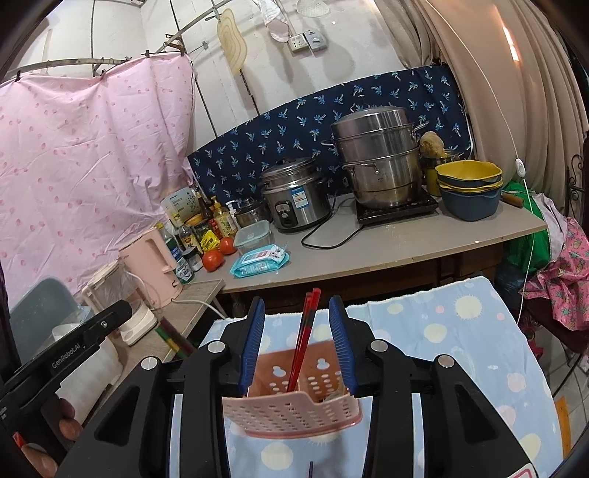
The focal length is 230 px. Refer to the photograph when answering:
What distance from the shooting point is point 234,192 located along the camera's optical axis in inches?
47.74

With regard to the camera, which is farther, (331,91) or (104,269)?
(331,91)

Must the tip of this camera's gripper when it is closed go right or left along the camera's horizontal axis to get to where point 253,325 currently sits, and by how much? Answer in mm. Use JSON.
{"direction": "left", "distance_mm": 20}

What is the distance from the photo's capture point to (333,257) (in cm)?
64.2

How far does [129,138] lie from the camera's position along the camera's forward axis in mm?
766

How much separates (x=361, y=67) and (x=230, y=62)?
2.041 ft

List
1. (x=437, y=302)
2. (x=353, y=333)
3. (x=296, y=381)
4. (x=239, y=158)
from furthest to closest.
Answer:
(x=239, y=158) > (x=437, y=302) > (x=296, y=381) > (x=353, y=333)

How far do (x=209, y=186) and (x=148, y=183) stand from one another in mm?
374

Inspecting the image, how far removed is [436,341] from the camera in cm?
31.6

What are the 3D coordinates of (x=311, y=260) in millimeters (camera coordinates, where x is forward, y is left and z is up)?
(669, -45, -39)

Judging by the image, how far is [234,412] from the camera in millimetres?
223

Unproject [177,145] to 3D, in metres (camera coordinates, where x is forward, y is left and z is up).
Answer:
(1.009, 0.631, 0.540)

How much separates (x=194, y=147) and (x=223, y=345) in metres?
1.41

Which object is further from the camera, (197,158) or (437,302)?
(197,158)

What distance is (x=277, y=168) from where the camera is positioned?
0.83m

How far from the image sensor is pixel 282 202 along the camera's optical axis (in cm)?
83.3

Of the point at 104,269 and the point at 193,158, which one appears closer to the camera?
the point at 104,269

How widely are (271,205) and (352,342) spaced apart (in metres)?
0.82

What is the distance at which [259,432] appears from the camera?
0.25 m

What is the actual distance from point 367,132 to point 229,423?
30.55 inches

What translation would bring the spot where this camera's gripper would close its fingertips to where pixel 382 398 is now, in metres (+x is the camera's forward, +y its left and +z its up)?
(-0.078, -0.024, -0.007)

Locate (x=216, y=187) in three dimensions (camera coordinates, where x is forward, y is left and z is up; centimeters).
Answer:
(120.4, 45.0, 33.6)

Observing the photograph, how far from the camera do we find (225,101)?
1.03 metres

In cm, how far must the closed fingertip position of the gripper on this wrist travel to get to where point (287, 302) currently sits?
68.8

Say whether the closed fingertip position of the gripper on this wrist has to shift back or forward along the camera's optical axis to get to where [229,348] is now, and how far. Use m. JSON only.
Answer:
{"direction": "back", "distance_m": 0.053}

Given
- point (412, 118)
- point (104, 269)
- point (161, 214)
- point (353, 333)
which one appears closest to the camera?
point (353, 333)

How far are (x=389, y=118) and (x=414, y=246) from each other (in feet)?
1.25
